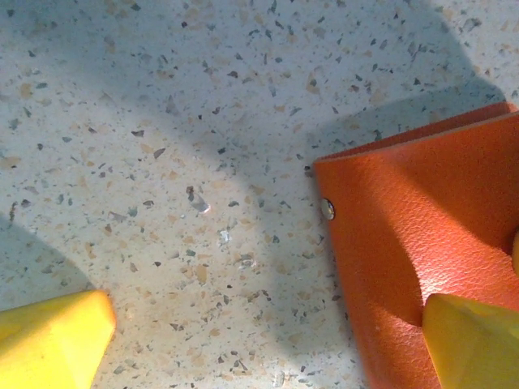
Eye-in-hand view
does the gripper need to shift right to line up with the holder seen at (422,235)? Yes.
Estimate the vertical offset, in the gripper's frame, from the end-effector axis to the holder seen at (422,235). 23 mm up.
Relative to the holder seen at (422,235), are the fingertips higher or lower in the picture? Lower.
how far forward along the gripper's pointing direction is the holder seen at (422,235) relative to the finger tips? 5 mm.
